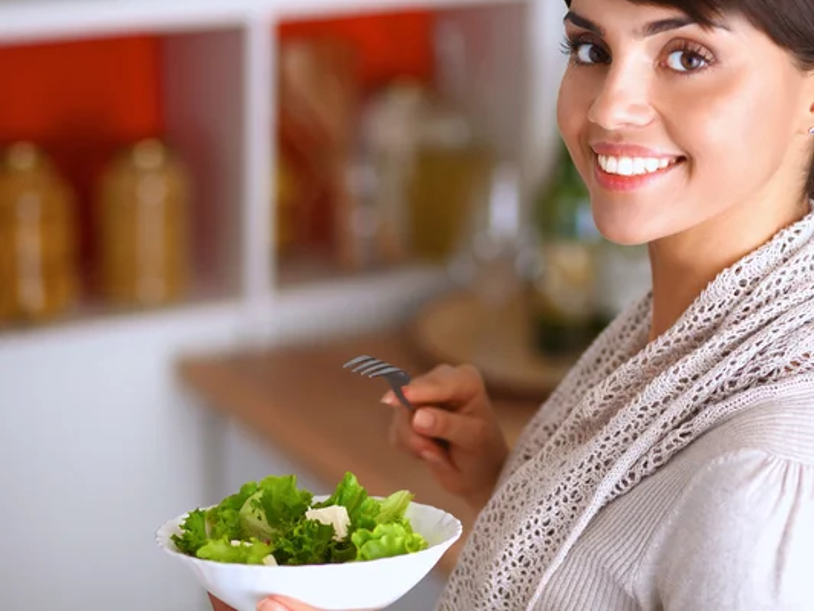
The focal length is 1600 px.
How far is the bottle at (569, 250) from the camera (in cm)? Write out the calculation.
Edge pixels: (561, 145), (572, 356)
Physical span ≈ 29.5 cm
Span in the image = √((572 - 561)² + (356 - 145)²) = 211 px
Distance = focal length · physical span / span in the image = 1600 · 29.5 / 211 = 223.7 cm
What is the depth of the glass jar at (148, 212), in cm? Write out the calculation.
Edge pixels: (145, 139), (145, 306)
Physical span ≈ 24.0 cm
Span in the image = 306 - 139 = 167 px
Distance = focal length · physical span / span in the image = 1600 · 24.0 / 167 = 229.9 cm
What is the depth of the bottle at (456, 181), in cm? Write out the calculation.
Edge pixels: (461, 112), (435, 261)
Physical span ≈ 23.9 cm
Span in the image = √((461 - 435)² + (261 - 112)²) = 151 px
Distance = focal length · physical span / span in the image = 1600 · 23.9 / 151 = 253.2 cm
